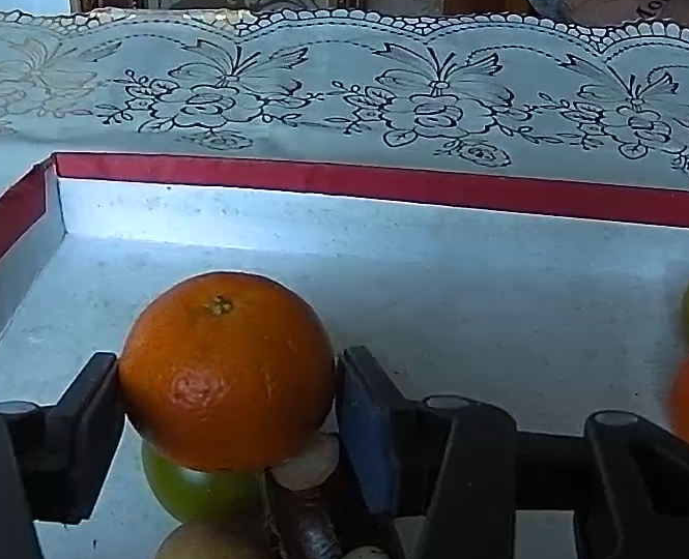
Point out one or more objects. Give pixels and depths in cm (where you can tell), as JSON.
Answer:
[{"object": "red-rimmed tray", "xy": [448, 193], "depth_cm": 27.0}, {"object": "green fruit", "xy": [198, 488]}, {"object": "orange", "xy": [227, 372], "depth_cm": 13.3}]

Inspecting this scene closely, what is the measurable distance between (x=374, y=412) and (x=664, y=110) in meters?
0.373

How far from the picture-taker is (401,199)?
271 millimetres

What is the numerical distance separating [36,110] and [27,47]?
11.0cm

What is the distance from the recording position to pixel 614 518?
0.078 m

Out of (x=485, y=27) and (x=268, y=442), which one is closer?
(x=268, y=442)

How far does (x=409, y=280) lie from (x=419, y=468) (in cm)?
16.5

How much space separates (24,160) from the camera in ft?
1.071

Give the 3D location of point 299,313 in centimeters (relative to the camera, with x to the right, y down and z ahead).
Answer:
(-0.8, 0.6, 14.6)

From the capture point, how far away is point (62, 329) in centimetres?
23.8

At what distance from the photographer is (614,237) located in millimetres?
271

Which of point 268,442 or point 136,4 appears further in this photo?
point 136,4

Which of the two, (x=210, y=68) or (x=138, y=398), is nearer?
(x=138, y=398)

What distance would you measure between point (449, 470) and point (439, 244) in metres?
0.191

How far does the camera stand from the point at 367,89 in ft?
1.381

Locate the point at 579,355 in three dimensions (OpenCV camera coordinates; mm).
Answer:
(76, 25, 241)

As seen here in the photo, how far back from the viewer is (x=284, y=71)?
43.7 cm

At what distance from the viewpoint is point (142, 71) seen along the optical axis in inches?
16.83
